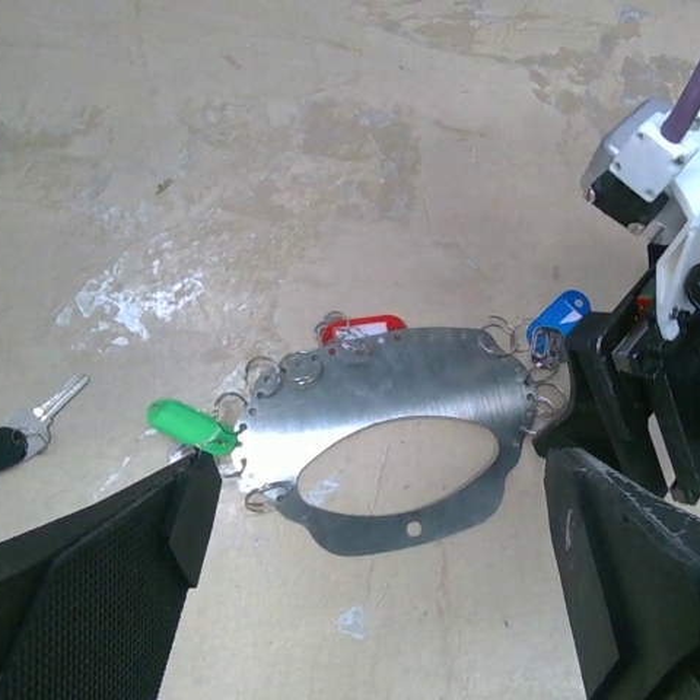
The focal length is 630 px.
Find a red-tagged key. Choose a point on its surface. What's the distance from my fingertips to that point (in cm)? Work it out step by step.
Where the fingertips would meet: at (385, 458), depth ≈ 14.8 cm
Red-tagged key: at (372, 324), depth ≈ 36.5 cm
Forward = object depth - fingertip depth = 36.5 - 14.8 = 21.7 cm
Right of the fingertips ≈ -1.9 cm
Down from the fingertips ≈ -4.2 cm
Distance = √(forward² + right² + down²) = √(21.7² + (-1.9)² + (-4.2)²) = 22.2 cm
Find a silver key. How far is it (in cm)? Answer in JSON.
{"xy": [29, 422], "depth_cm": 32.5}
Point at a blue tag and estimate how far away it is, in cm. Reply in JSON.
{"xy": [557, 314], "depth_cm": 38.5}
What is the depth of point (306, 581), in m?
0.332
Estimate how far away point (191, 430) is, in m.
0.329
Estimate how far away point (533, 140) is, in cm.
40.9
